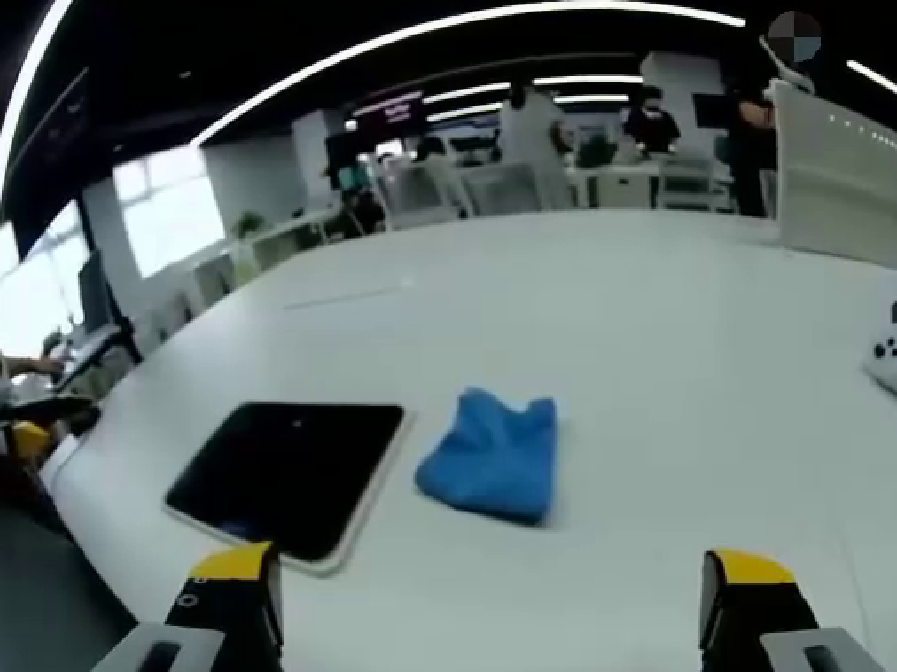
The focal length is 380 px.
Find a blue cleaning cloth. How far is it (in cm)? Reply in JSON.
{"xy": [491, 467], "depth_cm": 23.1}
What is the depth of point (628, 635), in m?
0.142
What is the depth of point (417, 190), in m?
2.019
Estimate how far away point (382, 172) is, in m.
2.015
